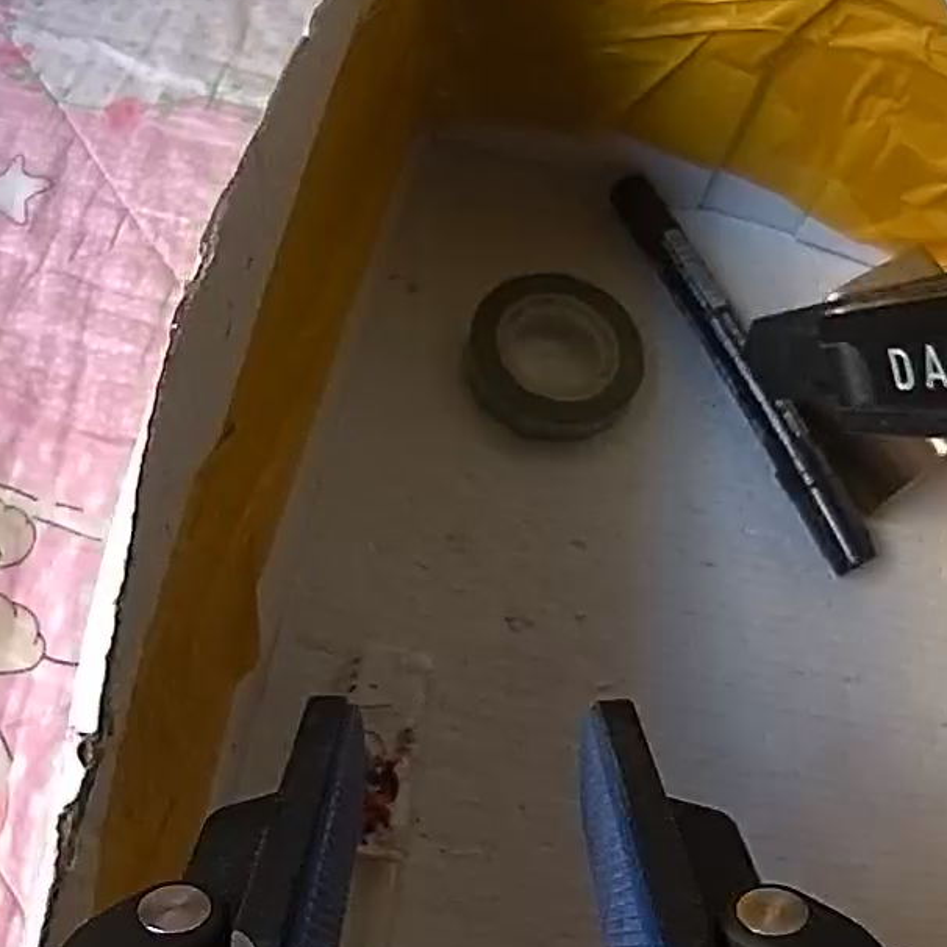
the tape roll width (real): 0.05 m
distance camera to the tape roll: 0.25 m
